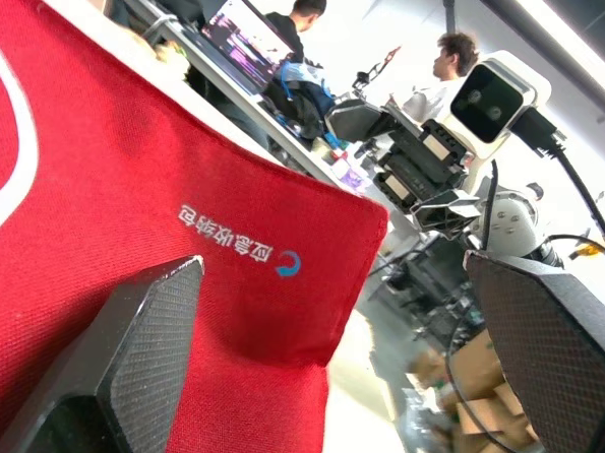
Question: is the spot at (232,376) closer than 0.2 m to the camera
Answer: yes

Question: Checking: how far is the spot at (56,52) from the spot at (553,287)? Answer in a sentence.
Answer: The straight-line distance between the spot at (56,52) and the spot at (553,287) is 0.138 m.

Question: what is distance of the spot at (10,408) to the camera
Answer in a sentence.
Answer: The spot at (10,408) is at a depth of 0.065 m.

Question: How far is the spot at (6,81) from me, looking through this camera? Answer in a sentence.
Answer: The spot at (6,81) appears at a camera distance of 0.098 m.

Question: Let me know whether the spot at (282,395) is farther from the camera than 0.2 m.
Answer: no

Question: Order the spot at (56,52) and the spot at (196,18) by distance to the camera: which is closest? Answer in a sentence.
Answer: Looking at the spot at (56,52) and the spot at (196,18), what sits nearer the lens is the spot at (56,52).

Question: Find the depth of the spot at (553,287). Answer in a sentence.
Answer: The distance from the camera to the spot at (553,287) comes out to 0.071 m.

